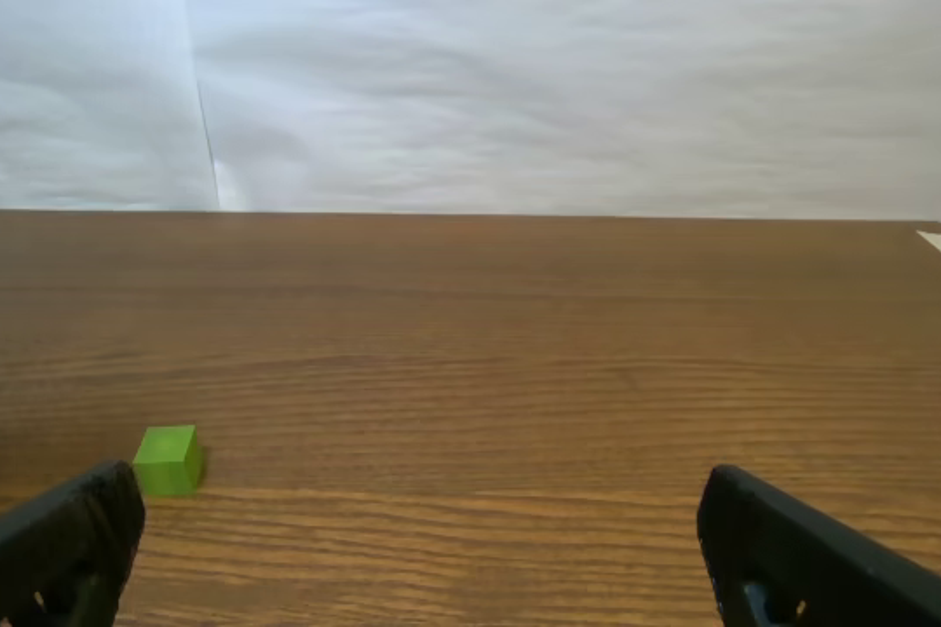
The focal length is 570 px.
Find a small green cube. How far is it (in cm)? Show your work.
Position in the image: (169, 455)
Edges: (165, 426), (169, 496)
Span in the image = √((169 - 165)² + (496 - 426)²) = 70 px
Real span ≈ 3.7 cm
Distance from the camera = focal length · real span / span in the image = 570 · 3.7 / 70 = 30.1 cm
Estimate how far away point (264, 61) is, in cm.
54.9
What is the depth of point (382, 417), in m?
0.361
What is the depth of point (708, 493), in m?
0.096
